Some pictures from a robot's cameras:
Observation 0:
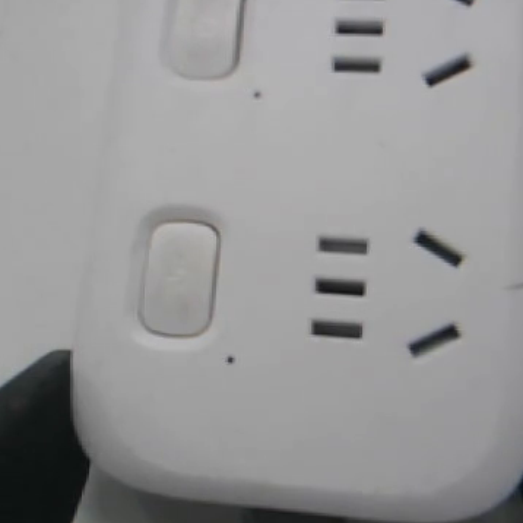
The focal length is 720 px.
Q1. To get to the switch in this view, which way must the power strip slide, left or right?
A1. left

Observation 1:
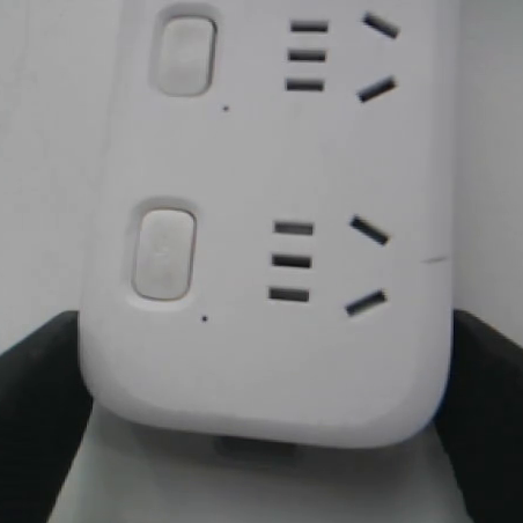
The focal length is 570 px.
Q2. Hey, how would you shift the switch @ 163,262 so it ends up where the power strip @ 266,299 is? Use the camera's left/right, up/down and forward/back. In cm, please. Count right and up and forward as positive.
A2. 2.0, -0.7, -0.4

